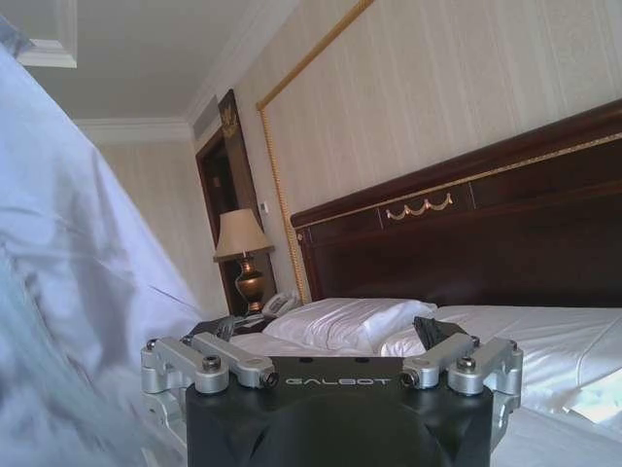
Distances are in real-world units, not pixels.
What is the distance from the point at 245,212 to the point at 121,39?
1.35 meters

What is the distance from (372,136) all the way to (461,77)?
0.50 metres

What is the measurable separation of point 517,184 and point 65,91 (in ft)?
10.44

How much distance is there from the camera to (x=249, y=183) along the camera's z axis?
2.95 meters

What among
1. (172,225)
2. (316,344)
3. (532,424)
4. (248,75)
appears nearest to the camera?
(532,424)

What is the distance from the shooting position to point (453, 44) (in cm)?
134.9

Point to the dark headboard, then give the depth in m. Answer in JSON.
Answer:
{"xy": [466, 243], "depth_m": 1.394}

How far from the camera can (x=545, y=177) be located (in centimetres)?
112.1

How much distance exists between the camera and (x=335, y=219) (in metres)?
2.03

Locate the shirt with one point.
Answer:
[78, 253]

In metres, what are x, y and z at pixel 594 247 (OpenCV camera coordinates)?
(0.805, 0.030, 1.052)

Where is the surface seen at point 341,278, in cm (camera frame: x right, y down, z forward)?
(19.6, 23.2, 211.6)

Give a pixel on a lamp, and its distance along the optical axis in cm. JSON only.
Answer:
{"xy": [240, 243], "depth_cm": 255.2}

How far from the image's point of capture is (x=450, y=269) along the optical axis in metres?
1.48

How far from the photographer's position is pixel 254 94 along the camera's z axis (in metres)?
2.66

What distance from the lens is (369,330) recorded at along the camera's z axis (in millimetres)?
1430

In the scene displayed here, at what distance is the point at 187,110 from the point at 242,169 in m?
1.26

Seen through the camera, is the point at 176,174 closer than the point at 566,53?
No

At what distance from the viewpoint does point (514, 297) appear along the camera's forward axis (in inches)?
50.25

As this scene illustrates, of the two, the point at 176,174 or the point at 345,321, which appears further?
the point at 176,174
